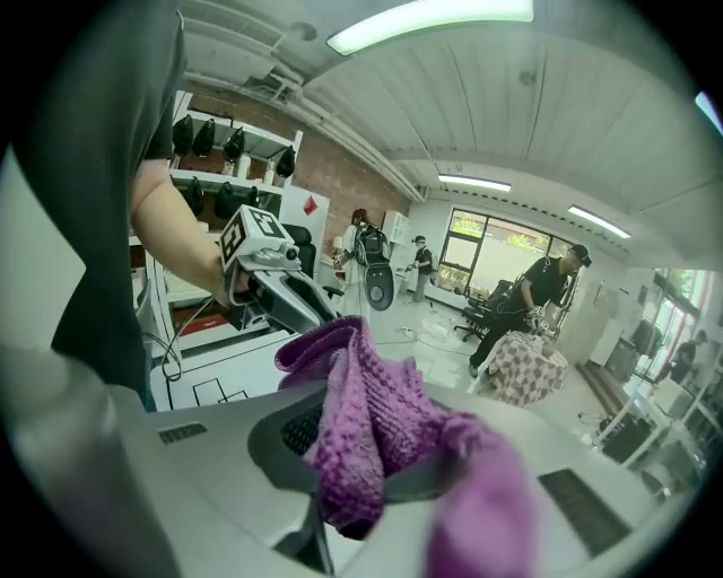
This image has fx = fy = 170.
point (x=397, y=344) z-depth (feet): 8
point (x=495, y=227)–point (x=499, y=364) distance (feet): 14
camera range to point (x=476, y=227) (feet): 14
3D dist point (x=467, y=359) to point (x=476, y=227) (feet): 12
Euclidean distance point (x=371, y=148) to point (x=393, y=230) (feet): 6
